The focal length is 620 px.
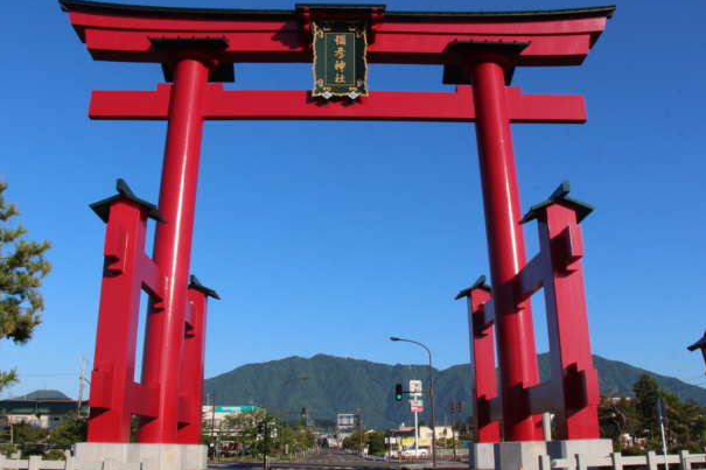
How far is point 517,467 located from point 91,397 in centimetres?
1404

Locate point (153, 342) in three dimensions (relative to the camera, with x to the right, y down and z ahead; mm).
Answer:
(-7291, 3921, 22341)

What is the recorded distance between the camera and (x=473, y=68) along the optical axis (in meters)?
26.5

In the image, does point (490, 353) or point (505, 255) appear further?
point (490, 353)

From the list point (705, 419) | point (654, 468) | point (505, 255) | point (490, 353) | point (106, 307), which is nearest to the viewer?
point (654, 468)

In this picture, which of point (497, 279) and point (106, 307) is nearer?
point (106, 307)

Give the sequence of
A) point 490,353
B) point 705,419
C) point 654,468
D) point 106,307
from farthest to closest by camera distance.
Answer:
point 705,419 → point 490,353 → point 106,307 → point 654,468

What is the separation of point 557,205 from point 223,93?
47.3ft

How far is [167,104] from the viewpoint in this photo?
1007 inches

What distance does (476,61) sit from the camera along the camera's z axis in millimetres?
26399

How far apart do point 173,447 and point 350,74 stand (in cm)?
1597

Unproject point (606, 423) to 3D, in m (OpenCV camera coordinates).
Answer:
(25.22, 18.84, 62.08)

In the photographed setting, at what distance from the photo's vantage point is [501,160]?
2470cm

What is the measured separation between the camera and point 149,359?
873 inches

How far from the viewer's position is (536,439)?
22.0 metres

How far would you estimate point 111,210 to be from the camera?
18.9 metres

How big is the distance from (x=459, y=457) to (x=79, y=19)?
61.9 m

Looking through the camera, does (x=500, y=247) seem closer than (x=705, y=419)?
Yes

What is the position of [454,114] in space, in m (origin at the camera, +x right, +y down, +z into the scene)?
(4.21, -4.99, 25.72)

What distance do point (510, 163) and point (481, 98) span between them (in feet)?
10.3

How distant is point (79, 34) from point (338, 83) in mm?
11039

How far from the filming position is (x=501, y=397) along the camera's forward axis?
76.9 feet

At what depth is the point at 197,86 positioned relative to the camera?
84.2ft
